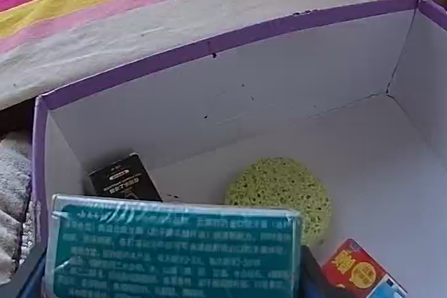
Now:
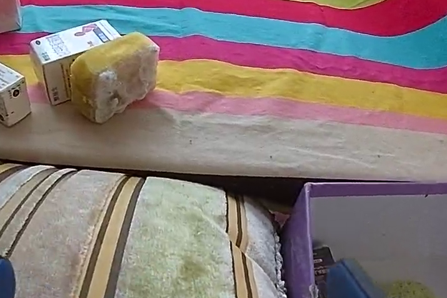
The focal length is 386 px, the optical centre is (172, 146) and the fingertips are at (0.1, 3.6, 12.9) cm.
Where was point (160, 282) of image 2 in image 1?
out of view
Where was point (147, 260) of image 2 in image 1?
out of view
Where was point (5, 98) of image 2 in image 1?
out of view
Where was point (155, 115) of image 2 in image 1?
out of view
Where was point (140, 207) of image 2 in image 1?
out of view
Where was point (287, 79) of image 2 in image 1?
[48, 1]
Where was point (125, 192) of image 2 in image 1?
out of view
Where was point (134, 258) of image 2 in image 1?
out of view
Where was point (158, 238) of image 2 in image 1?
out of view
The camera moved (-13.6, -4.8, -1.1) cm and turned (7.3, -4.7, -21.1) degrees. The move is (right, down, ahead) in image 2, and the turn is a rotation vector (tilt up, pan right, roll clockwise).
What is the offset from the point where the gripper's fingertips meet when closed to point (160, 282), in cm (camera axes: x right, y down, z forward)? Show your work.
Match in image 1: out of view, so can't triangulate
Depth by eye ≈ 15.1 cm
Right of the camera ≈ -0.5 cm
Down from the camera ≈ 5.6 cm
Offset = (right, down, depth) - fingertips = (-0.5, 5.6, 15.1) - (0.1, 3.6, 12.9) = (-0.6, 2.0, 2.2) cm
Is that point where the fingertips would close? no
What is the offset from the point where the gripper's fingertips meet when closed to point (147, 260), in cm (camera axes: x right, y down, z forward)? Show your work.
Match in image 1: out of view, so can't triangulate
Depth by eye ≈ 16.1 cm
Right of the camera ≈ -1.1 cm
Down from the camera ≈ 4.9 cm
Offset = (right, down, depth) - fingertips = (-1.1, 4.9, 16.1) - (0.1, 3.6, 12.9) = (-1.2, 1.3, 3.2) cm
Is that point where the fingertips would close? no
